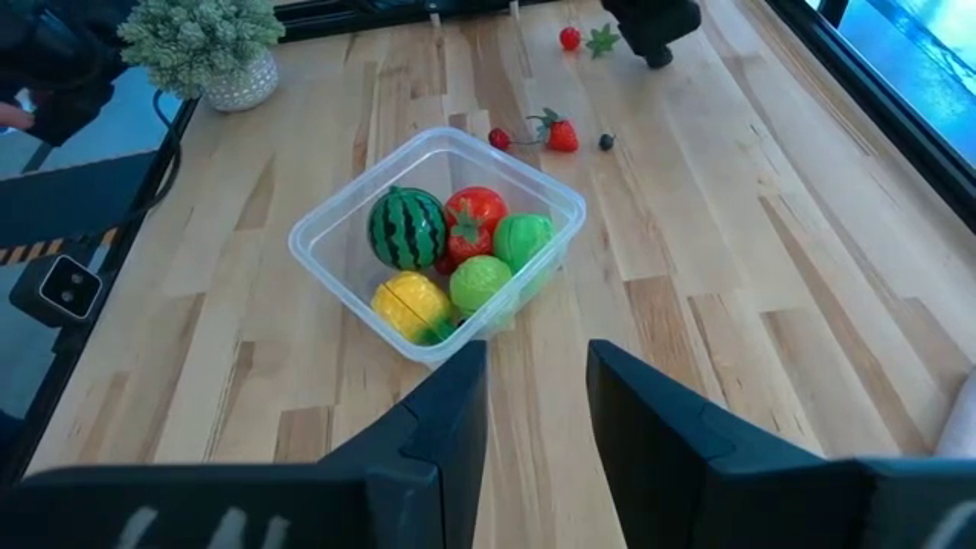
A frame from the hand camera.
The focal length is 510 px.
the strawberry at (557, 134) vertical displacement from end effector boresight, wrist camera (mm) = up 10
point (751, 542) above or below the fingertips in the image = below
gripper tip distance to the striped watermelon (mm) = 279
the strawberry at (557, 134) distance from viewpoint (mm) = 500
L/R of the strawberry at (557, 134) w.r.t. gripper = right
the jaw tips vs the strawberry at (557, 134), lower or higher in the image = lower
